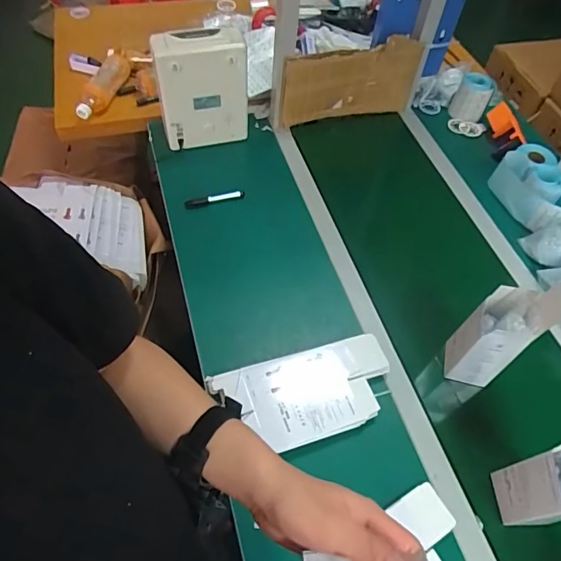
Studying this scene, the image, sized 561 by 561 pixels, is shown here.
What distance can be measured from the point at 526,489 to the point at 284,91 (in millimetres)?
933

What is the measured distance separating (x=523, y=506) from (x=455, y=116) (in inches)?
37.75

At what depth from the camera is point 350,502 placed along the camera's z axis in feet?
1.168

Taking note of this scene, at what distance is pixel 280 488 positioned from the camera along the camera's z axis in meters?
0.359

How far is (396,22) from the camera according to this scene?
3.867ft

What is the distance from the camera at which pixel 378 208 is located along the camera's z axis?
3.787ft

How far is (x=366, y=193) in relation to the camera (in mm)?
1170

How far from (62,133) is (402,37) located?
0.848 metres

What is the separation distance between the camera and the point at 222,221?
3.223 ft

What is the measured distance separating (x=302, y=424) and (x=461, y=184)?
0.730m

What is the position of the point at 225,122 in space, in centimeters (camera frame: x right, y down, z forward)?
(-13.0, -37.1, 106.3)

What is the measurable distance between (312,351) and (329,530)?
17.45 inches

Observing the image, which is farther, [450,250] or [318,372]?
[450,250]

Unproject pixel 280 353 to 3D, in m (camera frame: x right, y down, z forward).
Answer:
(-0.001, 0.127, 0.785)

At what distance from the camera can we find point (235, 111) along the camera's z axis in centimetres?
104.8

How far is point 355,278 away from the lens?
2.932 ft

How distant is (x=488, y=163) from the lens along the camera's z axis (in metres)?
1.096

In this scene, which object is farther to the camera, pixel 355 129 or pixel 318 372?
pixel 355 129

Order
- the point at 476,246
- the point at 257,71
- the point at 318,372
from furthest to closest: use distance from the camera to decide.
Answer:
the point at 257,71 > the point at 476,246 > the point at 318,372

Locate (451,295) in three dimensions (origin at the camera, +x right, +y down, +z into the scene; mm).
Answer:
(387, 33, 1021)

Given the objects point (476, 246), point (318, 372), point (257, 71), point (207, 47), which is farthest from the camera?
point (257, 71)

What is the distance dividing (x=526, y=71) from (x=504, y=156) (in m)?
1.023
